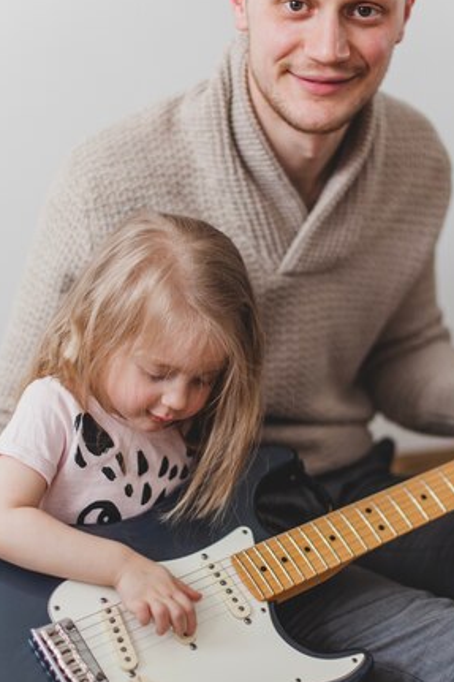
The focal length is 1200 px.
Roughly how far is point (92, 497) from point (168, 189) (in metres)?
0.33

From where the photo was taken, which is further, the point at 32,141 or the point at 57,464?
the point at 32,141

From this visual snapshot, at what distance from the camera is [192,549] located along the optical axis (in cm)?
103

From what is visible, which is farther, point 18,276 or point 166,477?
point 18,276

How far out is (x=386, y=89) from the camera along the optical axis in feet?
4.81

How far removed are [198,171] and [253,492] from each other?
1.09 feet

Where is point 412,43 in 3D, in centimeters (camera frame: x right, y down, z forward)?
(22, -36, 143)

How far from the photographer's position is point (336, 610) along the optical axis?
113 cm

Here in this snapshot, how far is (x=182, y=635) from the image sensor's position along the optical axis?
3.17 feet

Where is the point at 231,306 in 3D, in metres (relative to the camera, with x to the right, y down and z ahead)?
(0.00, -0.03, 1.02)

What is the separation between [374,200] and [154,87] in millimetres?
306

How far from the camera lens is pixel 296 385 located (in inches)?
49.8

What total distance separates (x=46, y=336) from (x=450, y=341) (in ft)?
1.82

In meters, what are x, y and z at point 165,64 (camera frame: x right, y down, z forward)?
(-0.07, -0.32, 1.39)

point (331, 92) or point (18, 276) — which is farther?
point (18, 276)

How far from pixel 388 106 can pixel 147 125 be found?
279 millimetres

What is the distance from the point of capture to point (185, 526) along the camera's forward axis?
1052 mm

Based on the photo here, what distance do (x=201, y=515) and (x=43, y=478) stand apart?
0.48 ft

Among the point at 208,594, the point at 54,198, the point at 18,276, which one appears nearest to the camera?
the point at 208,594

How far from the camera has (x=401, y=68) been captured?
1.46 m

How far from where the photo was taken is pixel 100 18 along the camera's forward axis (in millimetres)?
1332

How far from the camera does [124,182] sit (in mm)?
1176

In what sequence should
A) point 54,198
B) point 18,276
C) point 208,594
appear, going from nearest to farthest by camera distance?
point 208,594 → point 54,198 → point 18,276
